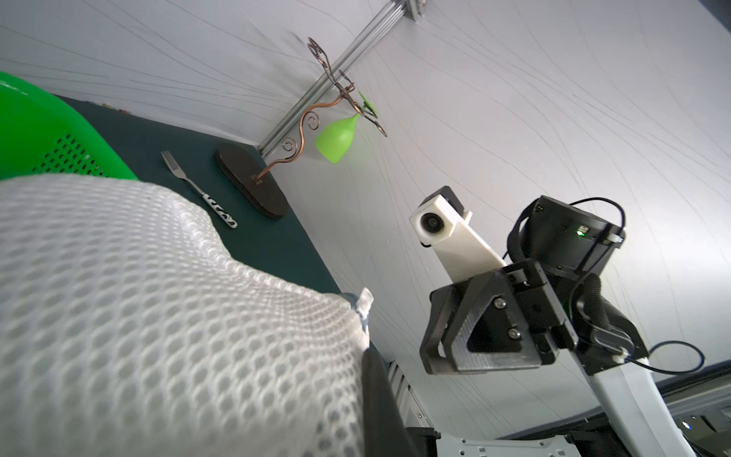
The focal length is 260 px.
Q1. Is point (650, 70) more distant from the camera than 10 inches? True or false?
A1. True.

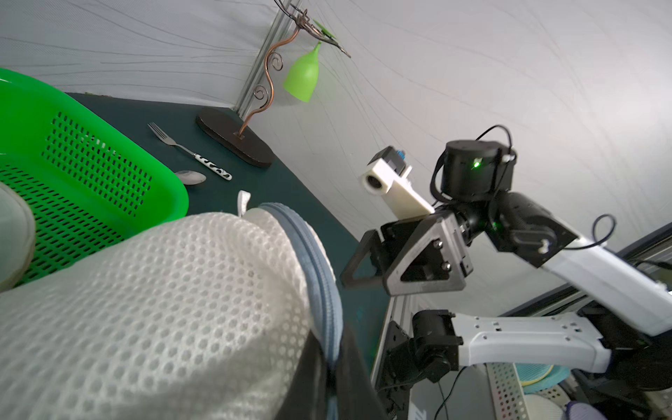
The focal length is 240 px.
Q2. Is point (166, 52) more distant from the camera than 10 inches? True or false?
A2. True.

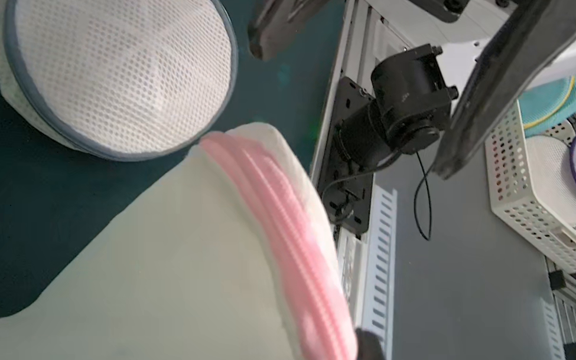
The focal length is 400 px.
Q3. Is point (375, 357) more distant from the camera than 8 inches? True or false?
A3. False.

